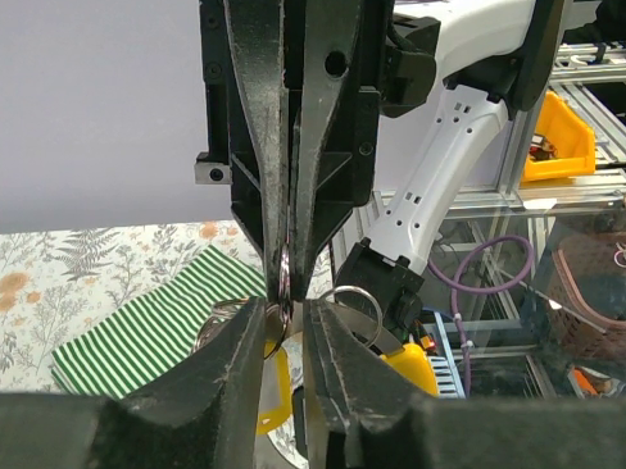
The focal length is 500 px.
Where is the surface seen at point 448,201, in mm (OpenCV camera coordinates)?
(138, -33, 517)

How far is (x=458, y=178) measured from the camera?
20.30 inches

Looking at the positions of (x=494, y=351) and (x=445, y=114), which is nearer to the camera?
(x=445, y=114)

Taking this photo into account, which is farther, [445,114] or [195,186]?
[195,186]

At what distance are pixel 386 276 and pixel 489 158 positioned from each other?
0.422m

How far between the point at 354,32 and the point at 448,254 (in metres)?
0.613

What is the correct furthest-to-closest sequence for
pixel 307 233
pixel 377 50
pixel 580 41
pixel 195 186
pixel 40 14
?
pixel 580 41
pixel 195 186
pixel 40 14
pixel 377 50
pixel 307 233

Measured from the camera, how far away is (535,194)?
33.36 inches

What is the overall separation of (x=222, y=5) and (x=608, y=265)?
2.309 feet

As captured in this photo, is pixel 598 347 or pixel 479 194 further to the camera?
pixel 479 194

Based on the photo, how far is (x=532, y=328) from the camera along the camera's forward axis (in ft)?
2.075

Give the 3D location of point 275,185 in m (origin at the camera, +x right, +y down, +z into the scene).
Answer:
(-0.012, -0.016, 0.158)

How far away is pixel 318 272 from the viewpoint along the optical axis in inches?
28.44

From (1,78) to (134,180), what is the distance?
235mm

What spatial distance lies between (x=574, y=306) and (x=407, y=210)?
306 mm

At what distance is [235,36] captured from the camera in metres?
0.171

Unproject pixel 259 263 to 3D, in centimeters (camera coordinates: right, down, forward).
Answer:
(-7.9, 4.3, 73.4)

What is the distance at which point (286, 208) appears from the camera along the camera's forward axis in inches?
6.25

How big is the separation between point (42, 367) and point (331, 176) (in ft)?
1.859

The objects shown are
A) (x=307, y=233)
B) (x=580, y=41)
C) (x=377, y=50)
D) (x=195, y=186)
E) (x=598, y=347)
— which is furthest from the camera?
(x=580, y=41)

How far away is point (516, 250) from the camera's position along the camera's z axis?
2.441 ft

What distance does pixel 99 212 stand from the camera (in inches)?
33.75

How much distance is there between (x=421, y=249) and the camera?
0.510 meters
